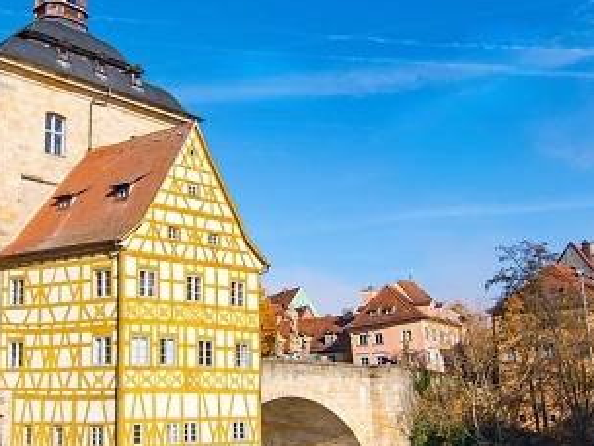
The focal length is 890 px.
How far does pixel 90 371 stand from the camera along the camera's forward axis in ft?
72.3

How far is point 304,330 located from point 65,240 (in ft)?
184

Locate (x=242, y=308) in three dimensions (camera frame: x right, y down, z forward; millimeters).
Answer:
(-1590, 2441, 25297)

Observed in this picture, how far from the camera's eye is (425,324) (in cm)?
6319

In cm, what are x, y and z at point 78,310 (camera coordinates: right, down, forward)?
(-564, 227, 2251)

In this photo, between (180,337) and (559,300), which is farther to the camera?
(559,300)

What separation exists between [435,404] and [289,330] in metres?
20.8

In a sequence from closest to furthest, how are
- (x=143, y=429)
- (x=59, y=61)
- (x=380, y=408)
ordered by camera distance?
1. (x=143, y=429)
2. (x=59, y=61)
3. (x=380, y=408)

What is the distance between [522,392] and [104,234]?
22998mm

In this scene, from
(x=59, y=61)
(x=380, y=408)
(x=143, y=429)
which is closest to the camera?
(x=143, y=429)

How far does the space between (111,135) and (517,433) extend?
73.3ft

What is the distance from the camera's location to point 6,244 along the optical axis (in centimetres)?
2432

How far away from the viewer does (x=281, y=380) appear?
3213cm

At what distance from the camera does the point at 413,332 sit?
63.2 meters

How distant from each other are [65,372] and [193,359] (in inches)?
132

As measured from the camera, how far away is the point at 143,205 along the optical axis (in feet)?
74.2

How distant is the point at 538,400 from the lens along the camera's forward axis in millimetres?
39541

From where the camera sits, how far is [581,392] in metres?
37.0

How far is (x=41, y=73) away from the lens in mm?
25575

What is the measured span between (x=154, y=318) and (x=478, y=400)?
20191 mm

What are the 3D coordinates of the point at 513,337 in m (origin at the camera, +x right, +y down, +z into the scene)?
(9.03, 4.89, 39.00)

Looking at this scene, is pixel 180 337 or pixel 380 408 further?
pixel 380 408
